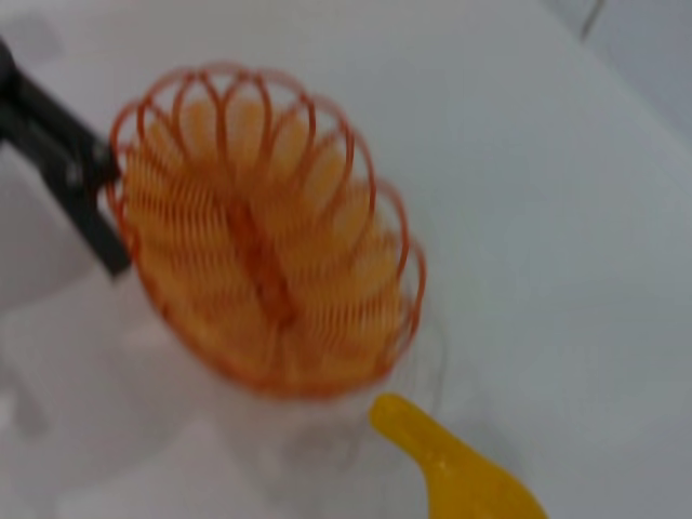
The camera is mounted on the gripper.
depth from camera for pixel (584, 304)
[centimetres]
roughly 35.0cm
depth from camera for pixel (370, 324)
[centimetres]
roughly 29.5cm
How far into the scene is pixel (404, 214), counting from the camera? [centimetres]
roughly 35.6cm
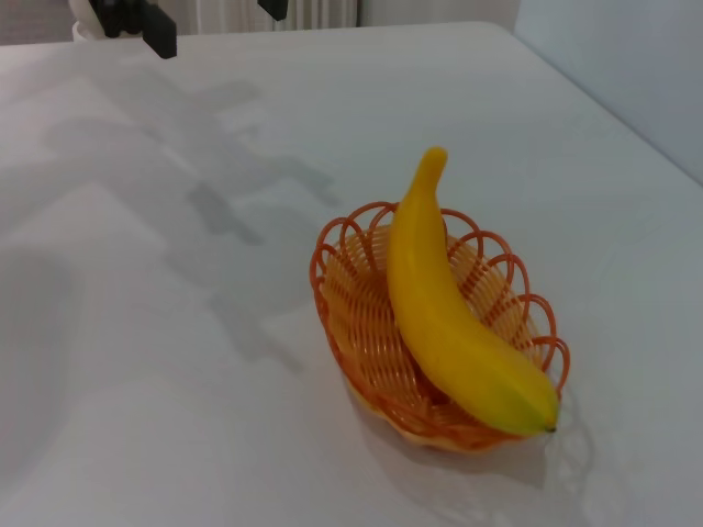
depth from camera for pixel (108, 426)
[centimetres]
roughly 33.2cm
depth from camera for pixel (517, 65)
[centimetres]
roughly 71.4cm
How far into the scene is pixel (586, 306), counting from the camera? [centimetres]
roughly 42.4cm
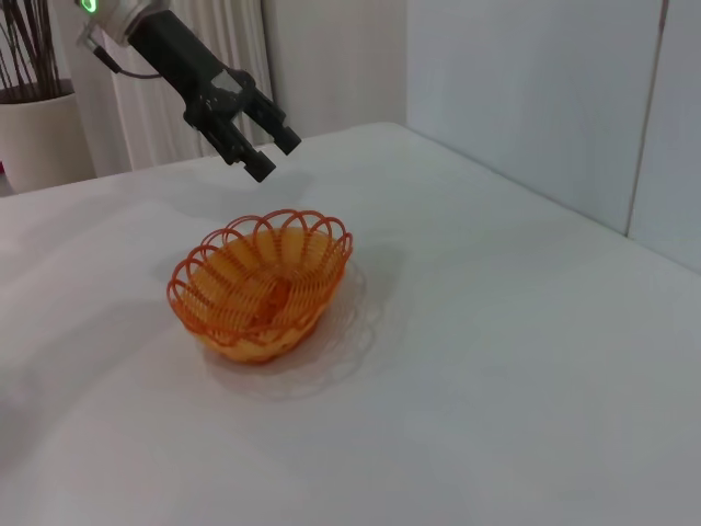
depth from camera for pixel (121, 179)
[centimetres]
roughly 78.0cm
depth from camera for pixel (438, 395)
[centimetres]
roughly 41.6cm
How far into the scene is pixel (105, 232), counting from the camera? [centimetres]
roughly 65.4cm
